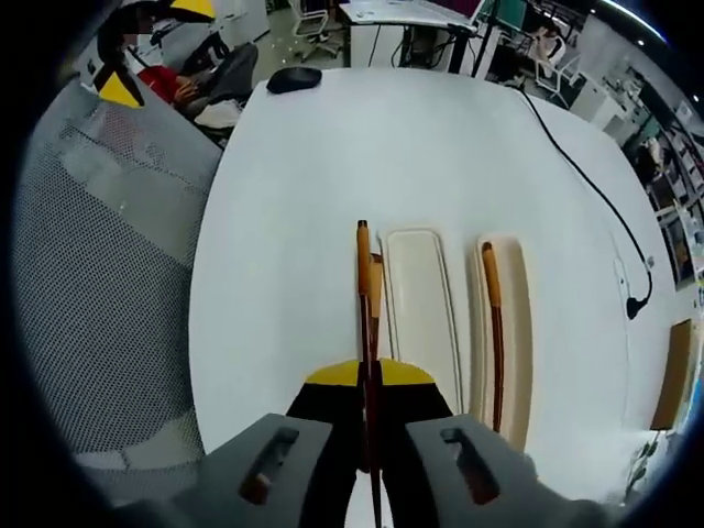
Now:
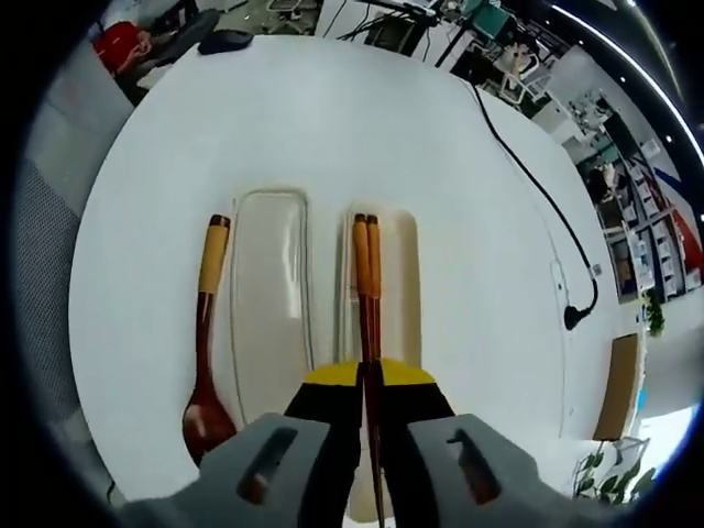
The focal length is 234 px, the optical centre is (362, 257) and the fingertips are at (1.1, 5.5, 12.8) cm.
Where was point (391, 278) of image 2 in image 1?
[506, 295]
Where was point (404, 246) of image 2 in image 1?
[515, 268]
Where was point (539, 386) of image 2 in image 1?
[607, 374]
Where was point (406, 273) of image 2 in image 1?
[517, 291]
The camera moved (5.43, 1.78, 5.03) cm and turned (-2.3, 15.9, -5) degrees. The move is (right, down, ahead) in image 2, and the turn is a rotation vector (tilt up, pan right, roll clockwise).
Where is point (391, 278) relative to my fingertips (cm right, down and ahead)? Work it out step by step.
Same point in image 1: (506, 295)
Lens distortion: too large to triangulate
Depth by eye ≈ 15.7 cm
Right of the camera = (x - centre x) × depth / focal length = (391 - 362) × 15.7 / 234 = 1.9 cm
Down from the camera = (y - centre y) × depth / focal length = (278 - 257) × 15.7 / 234 = 1.4 cm
From the fingertips = (right, down, depth) - fingertips = (1.9, 1.4, 15.7) - (1.1, 5.5, 12.8) = (0.8, -4.1, 2.9) cm
If I closed now, would that point be between the fingertips? no
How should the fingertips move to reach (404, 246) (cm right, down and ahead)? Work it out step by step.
Same point in image 1: (515, 268)
Lens distortion: too large to triangulate
Depth by eye ≈ 16.3 cm
Right of the camera = (x - centre x) × depth / focal length = (404 - 362) × 16.3 / 234 = 2.9 cm
Down from the camera = (y - centre y) × depth / focal length = (246 - 257) × 16.3 / 234 = -0.8 cm
From the fingertips = (right, down, depth) - fingertips = (2.9, -0.8, 16.3) - (1.1, 5.5, 12.8) = (1.8, -6.3, 3.5) cm
If I closed now, would that point be between the fingertips? no
